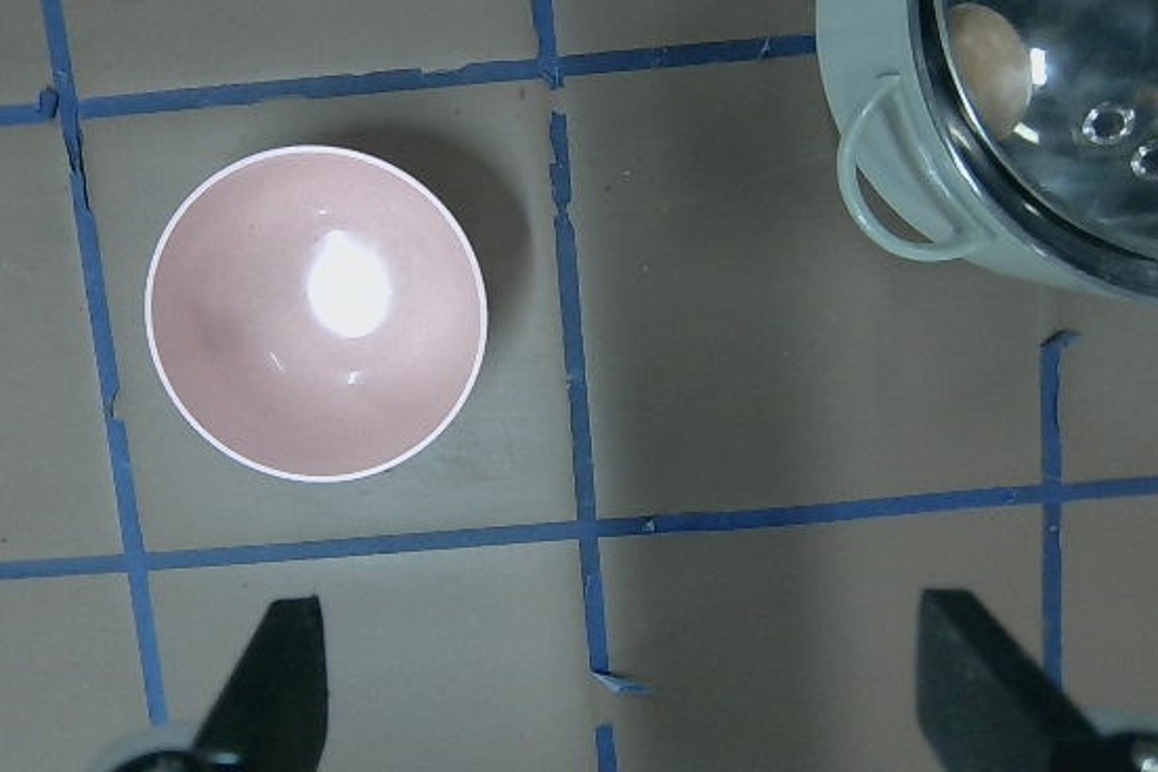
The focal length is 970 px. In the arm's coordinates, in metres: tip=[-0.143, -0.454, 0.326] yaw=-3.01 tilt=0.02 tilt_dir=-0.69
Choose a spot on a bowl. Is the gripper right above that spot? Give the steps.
Bowl: pixel (315, 294)
Spot straight below the gripper: (575, 318)
Error right in the image: about -0.129 m
Error up in the image: about 0.016 m
Image right, in the arm's axes = (cos(yaw), sin(yaw)) = (cos(-3.01), sin(-3.01)) = (-0.991, -0.131)
Image up, in the arm's axes = (-sin(yaw), cos(yaw)) = (0.131, -0.991)
Move = error right * image right + error up * image up = -0.129 * (-0.991, -0.131) + 0.016 * (0.131, -0.991) = (0.130, 0.001) m
Target = tip + move = (-0.143, -0.454) + (0.130, 0.001) = (-0.013, -0.453) m
Length of the move = sqrt(0.130^2 + 0.001^2) = 0.130 m
Lined up (within 0.02 m)? 0.130 >= 0.02, so no
